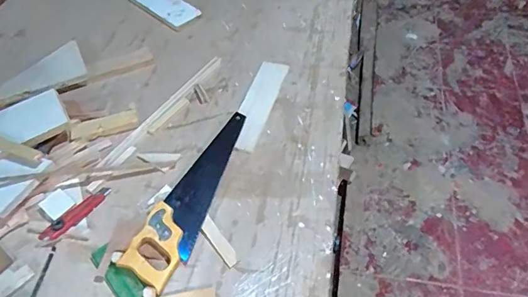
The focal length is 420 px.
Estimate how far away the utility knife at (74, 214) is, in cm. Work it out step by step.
Edge pixels: (39, 239), (110, 189)
True size across the line of sight ≈ 16.9 cm
Size in the image = √((110 − 39)² + (239 − 189)²) = 87 px
Depth = focal length × true size ÷ size in the image = 420 × 16.9 ÷ 87 = 81.6 cm
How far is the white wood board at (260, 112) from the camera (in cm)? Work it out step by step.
Edge pixels: (275, 63), (237, 149)
True size across the line of sight ≈ 21.9 cm
Size in the image = √((275 − 237)² + (149 − 63)²) = 94 px
Depth = focal length × true size ÷ size in the image = 420 × 21.9 ÷ 94 = 97.9 cm
